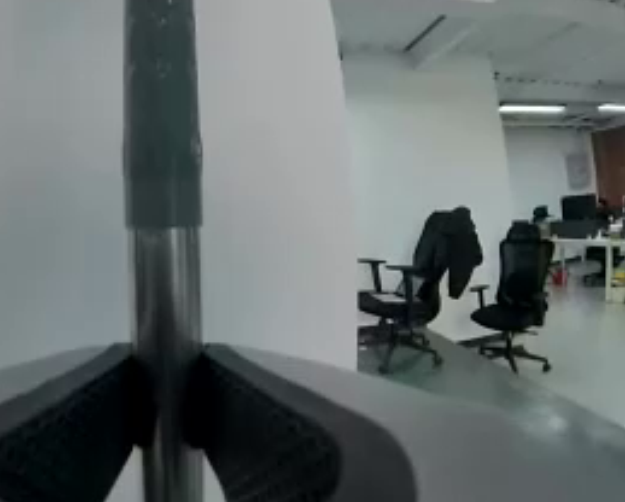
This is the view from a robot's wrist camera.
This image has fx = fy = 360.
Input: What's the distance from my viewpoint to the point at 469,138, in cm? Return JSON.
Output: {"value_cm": 380.5}
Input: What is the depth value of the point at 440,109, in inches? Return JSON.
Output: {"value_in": 144.3}
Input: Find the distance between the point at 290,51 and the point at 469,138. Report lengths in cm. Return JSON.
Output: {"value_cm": 398.9}
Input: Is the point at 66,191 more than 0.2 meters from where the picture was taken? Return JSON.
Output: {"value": true}
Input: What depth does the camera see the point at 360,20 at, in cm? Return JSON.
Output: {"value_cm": 272.2}
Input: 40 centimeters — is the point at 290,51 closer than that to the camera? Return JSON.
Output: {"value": true}
